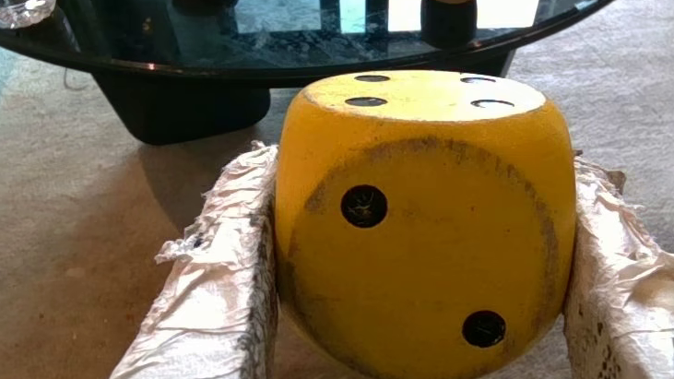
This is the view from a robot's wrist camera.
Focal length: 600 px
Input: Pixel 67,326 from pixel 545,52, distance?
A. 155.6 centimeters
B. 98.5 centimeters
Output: B. 98.5 centimeters
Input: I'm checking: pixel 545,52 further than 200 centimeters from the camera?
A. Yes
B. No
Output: B. No
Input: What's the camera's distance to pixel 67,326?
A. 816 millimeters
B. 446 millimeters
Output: A. 816 millimeters
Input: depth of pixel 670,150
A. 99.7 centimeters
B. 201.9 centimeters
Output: A. 99.7 centimeters
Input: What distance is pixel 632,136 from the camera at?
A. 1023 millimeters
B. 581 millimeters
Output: A. 1023 millimeters
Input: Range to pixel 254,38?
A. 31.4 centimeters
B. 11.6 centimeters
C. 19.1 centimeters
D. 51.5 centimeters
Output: D. 51.5 centimeters
